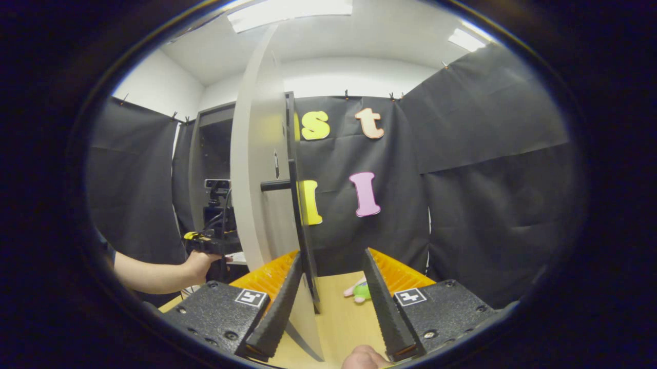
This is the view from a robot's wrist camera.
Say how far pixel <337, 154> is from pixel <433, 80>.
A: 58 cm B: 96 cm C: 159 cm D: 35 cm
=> B
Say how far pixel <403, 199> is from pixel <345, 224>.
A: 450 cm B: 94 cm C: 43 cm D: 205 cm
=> C
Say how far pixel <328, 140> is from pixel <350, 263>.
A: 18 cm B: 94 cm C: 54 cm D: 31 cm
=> B
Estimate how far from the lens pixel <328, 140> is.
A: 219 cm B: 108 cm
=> B
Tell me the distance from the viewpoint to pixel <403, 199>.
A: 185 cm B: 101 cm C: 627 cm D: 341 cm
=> B
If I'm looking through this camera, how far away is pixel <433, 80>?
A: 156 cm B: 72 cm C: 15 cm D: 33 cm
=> B
